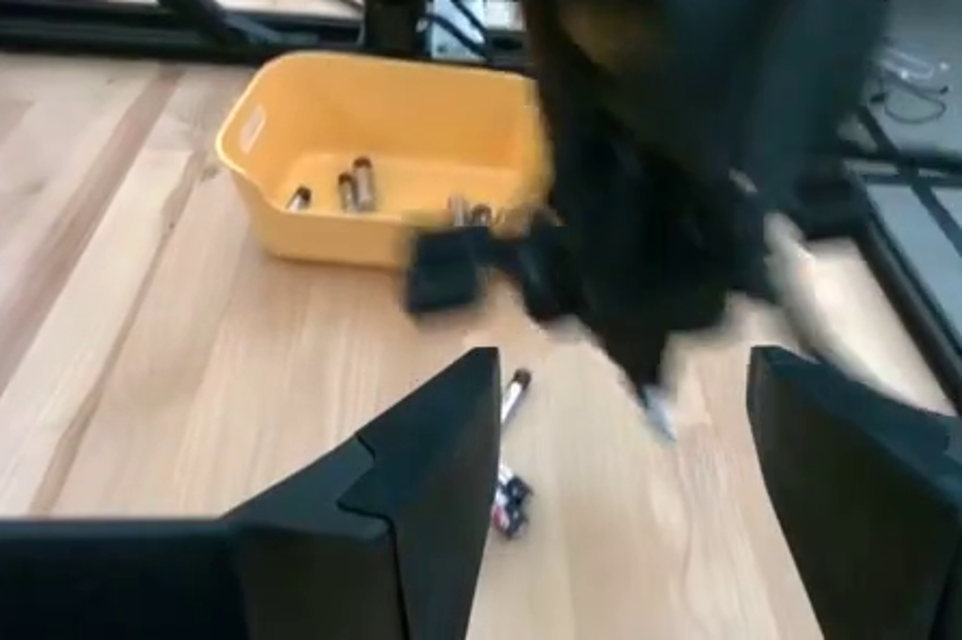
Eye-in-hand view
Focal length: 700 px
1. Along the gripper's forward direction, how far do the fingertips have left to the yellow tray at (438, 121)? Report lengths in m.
0.431 metres
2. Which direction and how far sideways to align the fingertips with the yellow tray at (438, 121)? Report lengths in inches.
left 4.0 inches
